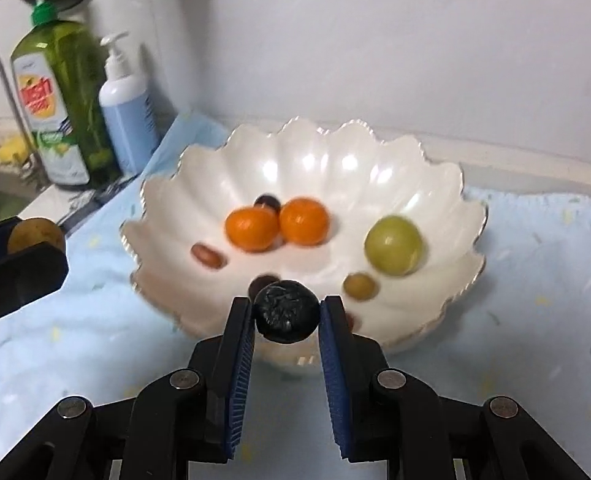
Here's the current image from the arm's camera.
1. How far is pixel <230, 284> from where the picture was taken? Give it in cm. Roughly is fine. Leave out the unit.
31
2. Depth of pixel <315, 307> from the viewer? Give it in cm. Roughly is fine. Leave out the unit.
12
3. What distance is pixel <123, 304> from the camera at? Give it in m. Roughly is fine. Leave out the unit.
0.30
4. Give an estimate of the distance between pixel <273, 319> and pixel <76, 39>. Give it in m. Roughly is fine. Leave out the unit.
0.42
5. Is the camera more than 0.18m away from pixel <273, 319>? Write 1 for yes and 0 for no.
0
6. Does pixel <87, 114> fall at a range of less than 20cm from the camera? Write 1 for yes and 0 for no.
0
